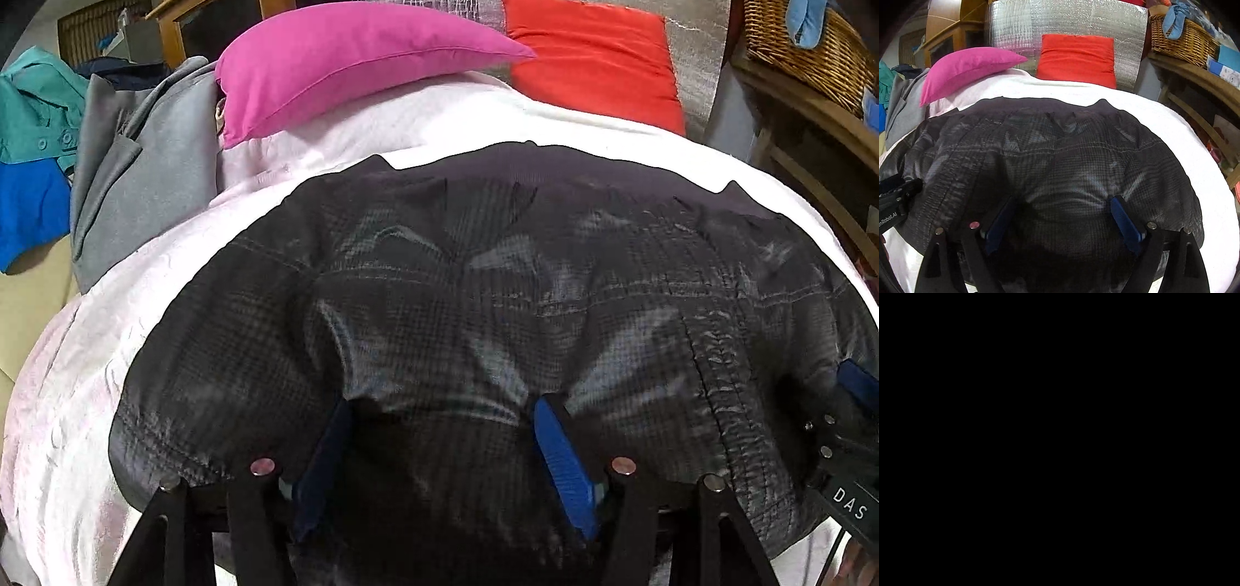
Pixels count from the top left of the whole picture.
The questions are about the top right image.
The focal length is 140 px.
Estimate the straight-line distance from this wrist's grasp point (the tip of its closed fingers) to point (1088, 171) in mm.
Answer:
35

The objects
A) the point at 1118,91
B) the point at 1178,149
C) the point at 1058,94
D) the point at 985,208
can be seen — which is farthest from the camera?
the point at 1118,91

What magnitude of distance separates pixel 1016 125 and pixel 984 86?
1.158 ft

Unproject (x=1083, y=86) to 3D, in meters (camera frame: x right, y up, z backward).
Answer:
(0.079, 0.272, -0.459)

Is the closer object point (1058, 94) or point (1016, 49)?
point (1058, 94)

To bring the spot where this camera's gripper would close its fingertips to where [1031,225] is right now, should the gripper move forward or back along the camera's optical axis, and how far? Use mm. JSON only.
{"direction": "back", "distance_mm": 26}

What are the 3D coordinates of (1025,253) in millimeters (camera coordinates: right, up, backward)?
(-28, -72, -86)

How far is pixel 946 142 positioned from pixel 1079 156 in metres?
0.195

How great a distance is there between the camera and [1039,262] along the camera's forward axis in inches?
3.22

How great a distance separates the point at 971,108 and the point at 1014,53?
303mm

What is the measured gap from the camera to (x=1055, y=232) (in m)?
0.101

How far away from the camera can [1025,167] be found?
0.455 feet

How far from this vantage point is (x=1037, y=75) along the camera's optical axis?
560mm

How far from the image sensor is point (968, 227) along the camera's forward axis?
6.2 centimetres

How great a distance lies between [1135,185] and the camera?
12.4 cm

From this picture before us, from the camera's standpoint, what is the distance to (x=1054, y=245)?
0.303ft

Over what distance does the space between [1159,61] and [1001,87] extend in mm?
773

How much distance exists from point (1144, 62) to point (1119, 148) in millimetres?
859

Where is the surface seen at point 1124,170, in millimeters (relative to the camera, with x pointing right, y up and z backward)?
(65, -12, -135)

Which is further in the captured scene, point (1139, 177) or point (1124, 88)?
point (1124, 88)

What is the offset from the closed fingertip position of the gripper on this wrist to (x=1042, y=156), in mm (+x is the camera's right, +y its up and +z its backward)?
(-22, 39, -18)

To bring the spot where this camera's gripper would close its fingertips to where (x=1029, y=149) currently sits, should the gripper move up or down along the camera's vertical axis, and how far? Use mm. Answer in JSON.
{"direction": "up", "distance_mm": 48}

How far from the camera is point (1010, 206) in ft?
0.320

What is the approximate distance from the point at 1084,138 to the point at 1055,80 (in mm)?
500

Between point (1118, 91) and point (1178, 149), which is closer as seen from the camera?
point (1178, 149)

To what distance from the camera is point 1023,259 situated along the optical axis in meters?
0.081

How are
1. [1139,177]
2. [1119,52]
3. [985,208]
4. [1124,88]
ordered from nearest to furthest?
[985,208] → [1139,177] → [1119,52] → [1124,88]
